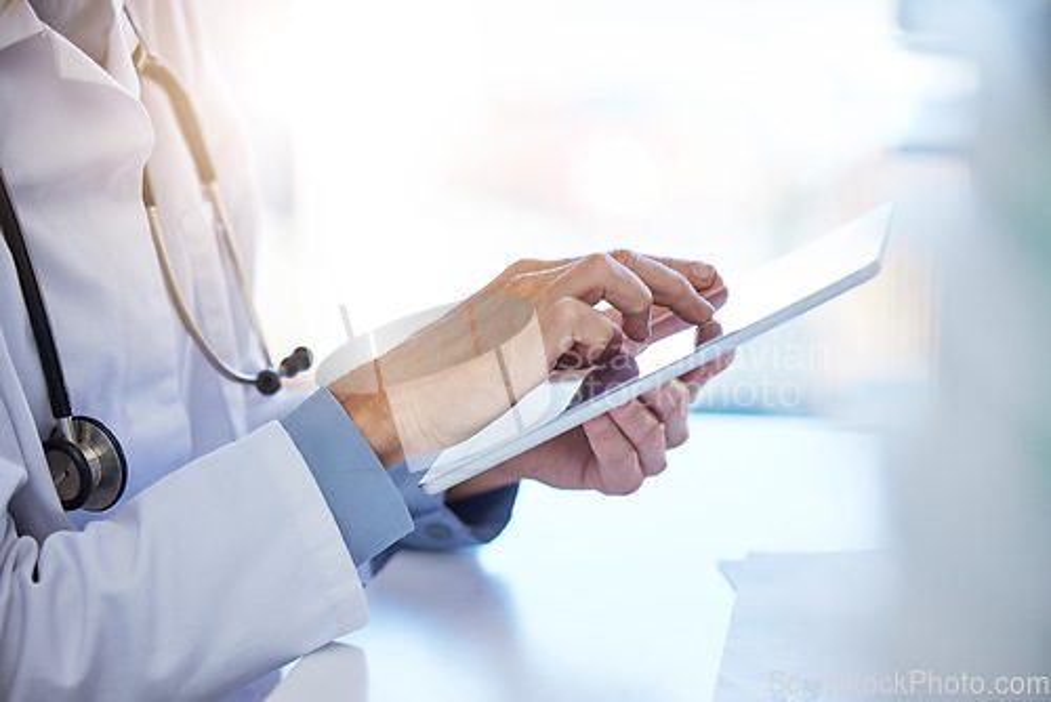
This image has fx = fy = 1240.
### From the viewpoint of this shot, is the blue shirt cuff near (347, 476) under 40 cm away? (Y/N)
N.

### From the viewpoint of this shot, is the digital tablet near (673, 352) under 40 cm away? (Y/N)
N.

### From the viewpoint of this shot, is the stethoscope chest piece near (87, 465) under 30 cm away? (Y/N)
N.

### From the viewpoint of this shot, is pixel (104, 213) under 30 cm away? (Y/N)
N.

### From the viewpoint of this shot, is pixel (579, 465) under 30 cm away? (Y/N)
N.

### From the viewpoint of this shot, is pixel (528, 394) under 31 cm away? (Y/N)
N.

